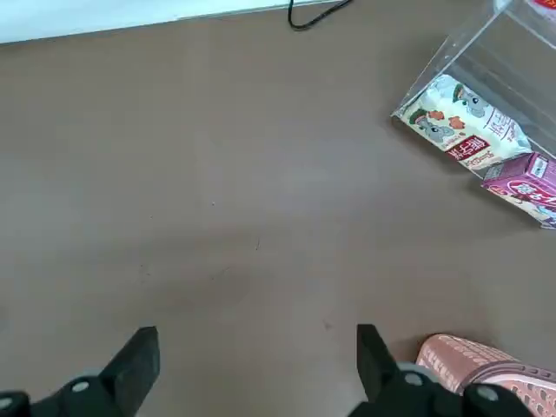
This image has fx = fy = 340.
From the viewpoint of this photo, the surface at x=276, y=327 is 56.2 cm away.
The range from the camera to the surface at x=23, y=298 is 55.9 cm.
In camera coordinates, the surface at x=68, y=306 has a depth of 56.0 cm.
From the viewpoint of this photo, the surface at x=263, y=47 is 54.5 cm away.
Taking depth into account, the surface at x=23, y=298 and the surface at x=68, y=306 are 7.5 cm apart.
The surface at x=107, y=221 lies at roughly 55.6 cm from the camera.
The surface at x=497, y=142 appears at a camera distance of 44.3 cm.
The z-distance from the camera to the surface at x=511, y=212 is 55.6 cm.
